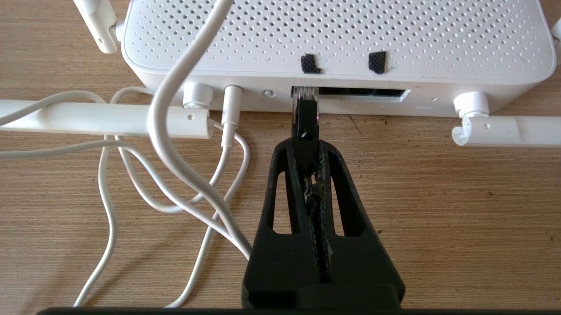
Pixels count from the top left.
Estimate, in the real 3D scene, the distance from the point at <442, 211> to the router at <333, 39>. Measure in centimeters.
10.1
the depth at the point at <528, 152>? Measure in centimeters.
15.1
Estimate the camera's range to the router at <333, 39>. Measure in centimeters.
12.9
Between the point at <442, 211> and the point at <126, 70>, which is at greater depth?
point at <126, 70>
